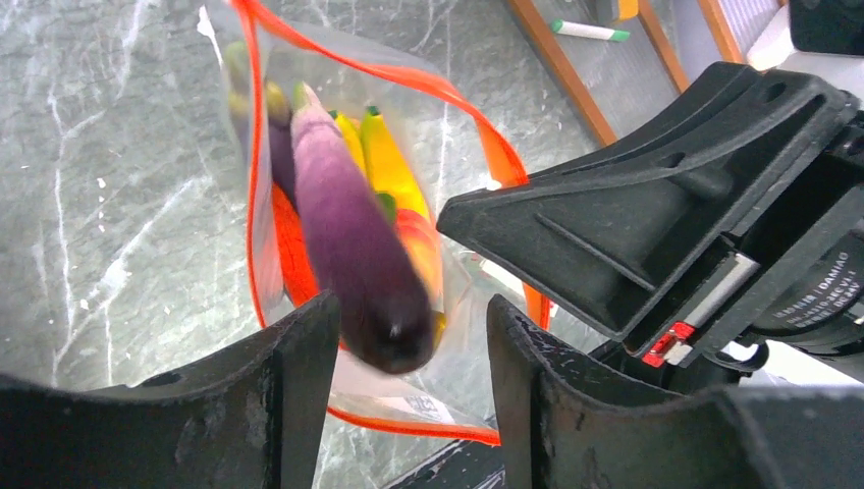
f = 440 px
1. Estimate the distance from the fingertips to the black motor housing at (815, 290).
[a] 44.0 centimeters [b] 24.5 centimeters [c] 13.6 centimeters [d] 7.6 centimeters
[c] 13.6 centimeters
